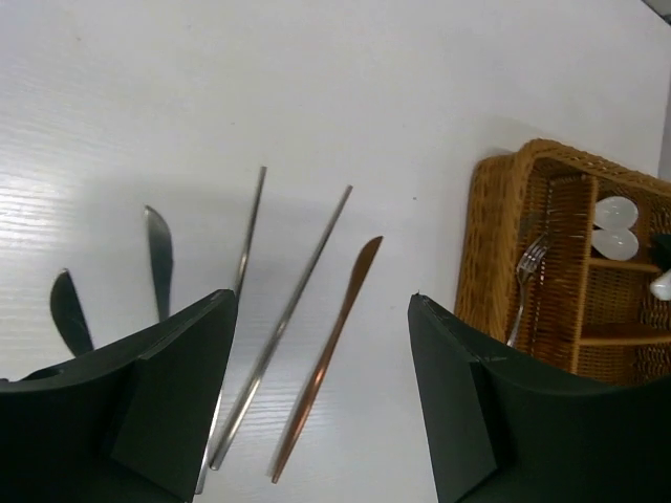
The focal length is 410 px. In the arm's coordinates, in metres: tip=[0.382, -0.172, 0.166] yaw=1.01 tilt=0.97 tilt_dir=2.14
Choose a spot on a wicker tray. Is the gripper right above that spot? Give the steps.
Wicker tray: pixel (546, 183)
Spot straight below the gripper: (207, 271)
Offset right in the image ≈ 0.362 m
Offset up in the image ≈ 0.085 m
Image right, in the arm's axes = (cos(yaw), sin(yaw)) = (cos(1.01), sin(1.01)) = (0.532, 0.847)
Image up, in the arm's axes = (-sin(yaw), cos(yaw)) = (-0.847, 0.532)
Move = offset right × image right + offset up × image up = 0.362 × (0.532, 0.847) + 0.085 × (-0.847, 0.532) = (0.121, 0.352) m
Target = tip + move = (0.382, -0.172) + (0.121, 0.352) = (0.503, 0.180) m
Distance to move = √(0.121² + 0.352²) = 0.372 m
Lined up (within 0.02 m)? 0.372 ≥ 0.02, so no
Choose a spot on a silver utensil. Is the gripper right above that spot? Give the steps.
Silver utensil: pixel (250, 388)
Spot straight below the gripper: (207, 271)
Offset right in the image ≈ 0.031 m
Offset up in the image ≈ -0.087 m
Image right, in the arm's axes = (cos(yaw), sin(yaw)) = (cos(1.01), sin(1.01)) = (0.532, 0.847)
Image up, in the arm's axes = (-sin(yaw), cos(yaw)) = (-0.847, 0.532)
Move = offset right × image right + offset up × image up = 0.031 × (0.532, 0.847) + (-0.087) × (-0.847, 0.532) = (0.090, -0.020) m
Target = tip + move = (0.382, -0.172) + (0.090, -0.020) = (0.472, -0.192) m
Distance to move = √(0.090² + (-0.020)²) = 0.092 m
Lined up (within 0.02 m)? 0.092 ≥ 0.02, so no
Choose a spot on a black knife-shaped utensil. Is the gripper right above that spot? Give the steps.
Black knife-shaped utensil: pixel (66, 308)
Spot straight below the gripper: (207, 271)
Offset right in the image ≈ -0.081 m
Offset up in the image ≈ -0.019 m
Image right, in the arm's axes = (cos(yaw), sin(yaw)) = (cos(1.01), sin(1.01)) = (0.532, 0.847)
Image up, in the arm's axes = (-sin(yaw), cos(yaw)) = (-0.847, 0.532)
Move = offset right × image right + offset up × image up = -0.081 × (0.532, 0.847) + (-0.019) × (-0.847, 0.532) = (-0.027, -0.079) m
Target = tip + move = (0.382, -0.172) + (-0.027, -0.079) = (0.355, -0.251) m
Distance to move = √((-0.027)² + (-0.079)²) = 0.083 m
Lined up (within 0.02 m)? 0.083 ≥ 0.02, so no
